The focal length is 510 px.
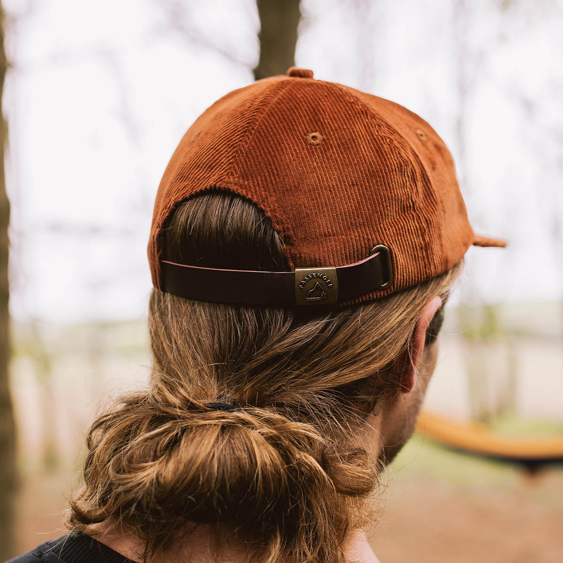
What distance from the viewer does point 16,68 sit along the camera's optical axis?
480 cm

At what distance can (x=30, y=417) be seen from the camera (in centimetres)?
629

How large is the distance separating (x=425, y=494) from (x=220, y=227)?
16.8 feet

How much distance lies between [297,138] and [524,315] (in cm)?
640

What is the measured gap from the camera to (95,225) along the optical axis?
213 inches

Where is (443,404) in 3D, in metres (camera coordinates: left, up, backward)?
(-2.26, -1.72, -7.12)

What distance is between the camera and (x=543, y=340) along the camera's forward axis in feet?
22.1

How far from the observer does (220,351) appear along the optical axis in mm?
987

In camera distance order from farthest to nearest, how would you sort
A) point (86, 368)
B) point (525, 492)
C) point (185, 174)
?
point (86, 368) → point (525, 492) → point (185, 174)

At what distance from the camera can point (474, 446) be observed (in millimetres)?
5887

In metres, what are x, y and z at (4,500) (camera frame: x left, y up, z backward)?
(1.30, -1.02, -2.38)

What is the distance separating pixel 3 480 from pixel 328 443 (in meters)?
2.08

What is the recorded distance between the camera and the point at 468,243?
3.97 ft

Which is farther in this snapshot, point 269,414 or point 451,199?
point 451,199

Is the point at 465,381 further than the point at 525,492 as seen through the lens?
Yes

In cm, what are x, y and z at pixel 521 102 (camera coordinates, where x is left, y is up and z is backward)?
(-271, 202, -573)

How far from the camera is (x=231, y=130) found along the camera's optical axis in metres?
0.99

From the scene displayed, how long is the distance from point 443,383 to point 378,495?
6562 millimetres

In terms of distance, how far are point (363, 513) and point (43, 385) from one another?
590 cm

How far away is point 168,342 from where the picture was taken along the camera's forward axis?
1.06 metres

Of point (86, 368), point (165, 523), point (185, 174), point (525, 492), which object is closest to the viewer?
point (165, 523)

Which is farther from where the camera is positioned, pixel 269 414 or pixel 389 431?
pixel 389 431

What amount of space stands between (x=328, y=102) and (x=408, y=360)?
55 centimetres
